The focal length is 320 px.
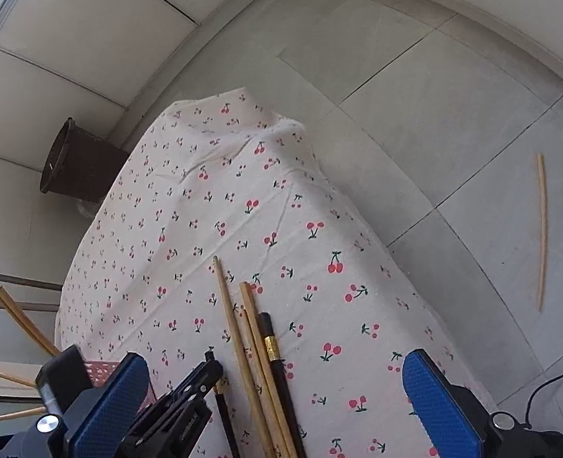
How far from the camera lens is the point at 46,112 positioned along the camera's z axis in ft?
2.86

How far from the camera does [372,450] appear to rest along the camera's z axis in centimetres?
18.0

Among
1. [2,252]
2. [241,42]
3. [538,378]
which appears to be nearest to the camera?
[538,378]

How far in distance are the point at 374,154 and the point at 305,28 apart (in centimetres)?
48.2

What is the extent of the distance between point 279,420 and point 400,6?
0.85m

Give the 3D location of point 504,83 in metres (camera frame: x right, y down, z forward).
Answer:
(0.399, -0.277, 0.430)

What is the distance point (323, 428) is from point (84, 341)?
0.44 metres

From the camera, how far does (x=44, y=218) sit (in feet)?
2.98

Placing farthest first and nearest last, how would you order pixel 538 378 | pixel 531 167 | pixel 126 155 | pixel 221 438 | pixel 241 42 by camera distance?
pixel 126 155, pixel 241 42, pixel 531 167, pixel 538 378, pixel 221 438

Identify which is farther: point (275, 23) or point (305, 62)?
point (275, 23)

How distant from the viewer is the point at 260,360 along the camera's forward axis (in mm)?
247

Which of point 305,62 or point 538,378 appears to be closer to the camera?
point 538,378

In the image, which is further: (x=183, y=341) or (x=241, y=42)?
(x=241, y=42)

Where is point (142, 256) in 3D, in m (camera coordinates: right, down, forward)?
(-0.177, 0.032, 0.382)

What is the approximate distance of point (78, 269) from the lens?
519 mm

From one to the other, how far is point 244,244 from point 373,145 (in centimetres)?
36.3

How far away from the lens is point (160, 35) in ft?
2.97

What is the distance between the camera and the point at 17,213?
82.1cm

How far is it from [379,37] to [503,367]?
0.69 m

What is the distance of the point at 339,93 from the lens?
629mm

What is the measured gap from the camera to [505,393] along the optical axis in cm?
32.1

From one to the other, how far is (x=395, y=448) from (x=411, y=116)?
0.52 metres

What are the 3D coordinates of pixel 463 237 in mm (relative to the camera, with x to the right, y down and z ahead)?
(271, 5, 424)
